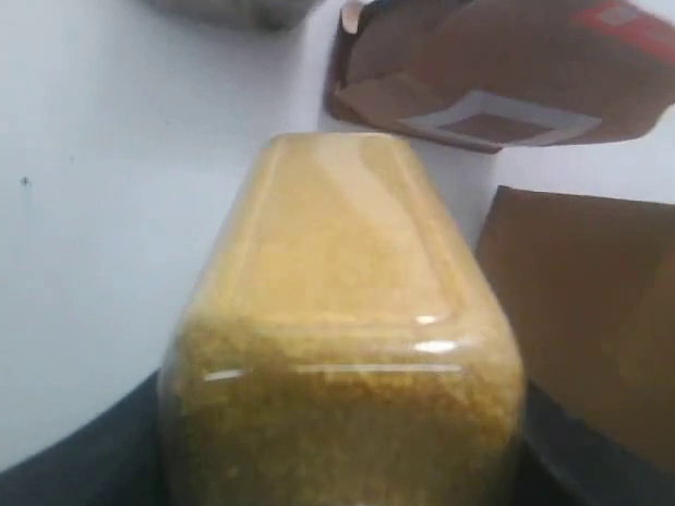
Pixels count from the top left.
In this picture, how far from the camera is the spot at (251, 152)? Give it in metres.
0.294 metres.
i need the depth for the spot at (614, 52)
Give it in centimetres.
17.2 centimetres.
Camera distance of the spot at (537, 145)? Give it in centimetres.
26.9 centimetres.
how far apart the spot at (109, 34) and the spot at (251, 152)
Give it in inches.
3.5 inches.
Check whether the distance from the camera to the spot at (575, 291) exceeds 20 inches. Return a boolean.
False
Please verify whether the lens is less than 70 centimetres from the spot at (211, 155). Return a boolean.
True
